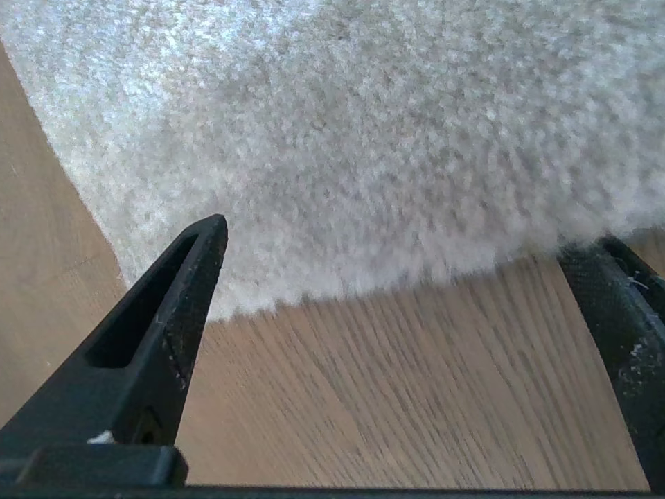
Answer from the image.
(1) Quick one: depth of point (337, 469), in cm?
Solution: 18.6 centimetres.
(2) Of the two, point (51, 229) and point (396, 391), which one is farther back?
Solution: I think point (51, 229).
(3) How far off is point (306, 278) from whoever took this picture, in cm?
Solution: 15.1 centimetres.
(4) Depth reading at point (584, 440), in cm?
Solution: Roughly 12.2 centimetres from the viewpoint.
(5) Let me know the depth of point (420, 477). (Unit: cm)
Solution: About 16.2 centimetres from the camera.
